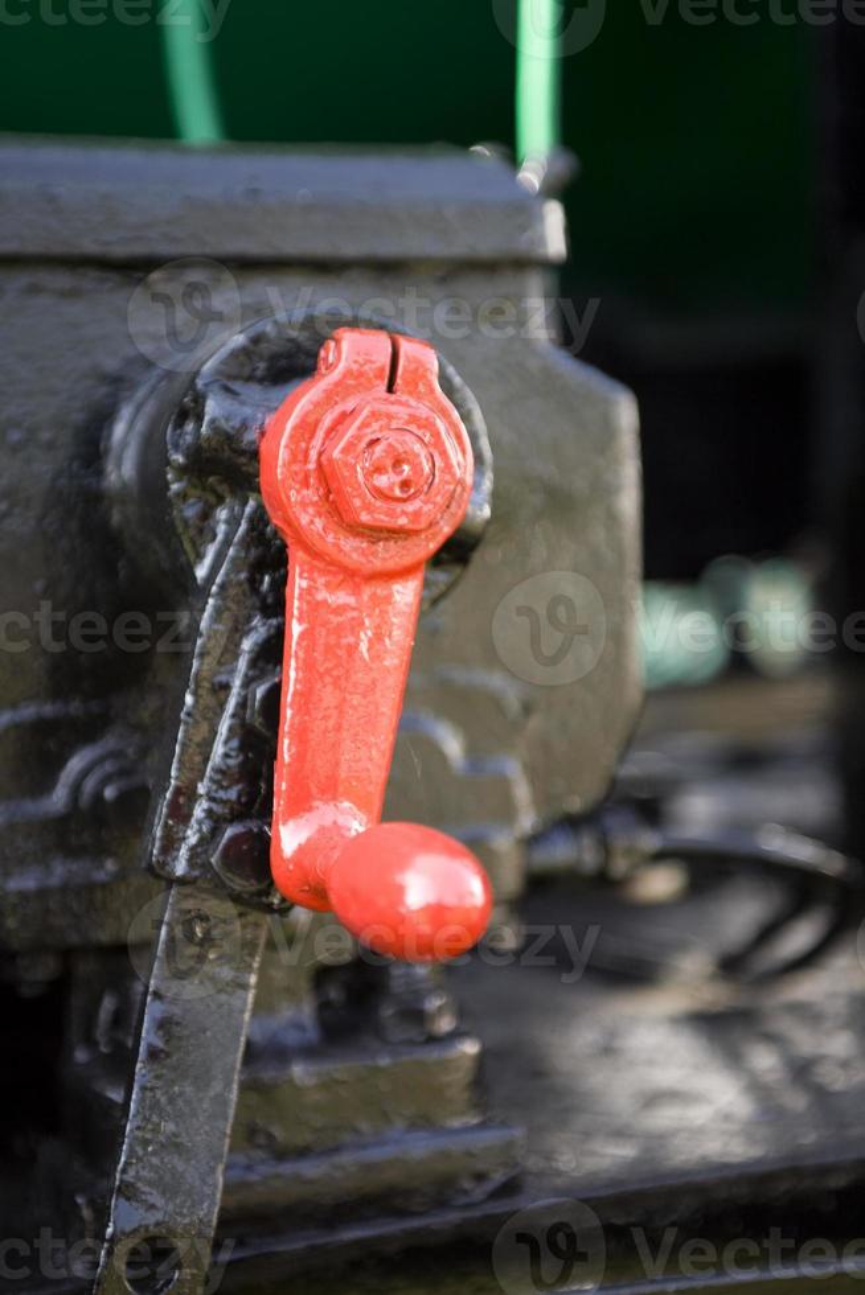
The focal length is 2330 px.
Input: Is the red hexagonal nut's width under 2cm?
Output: no
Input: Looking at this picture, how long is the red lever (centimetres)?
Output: around 16.8cm
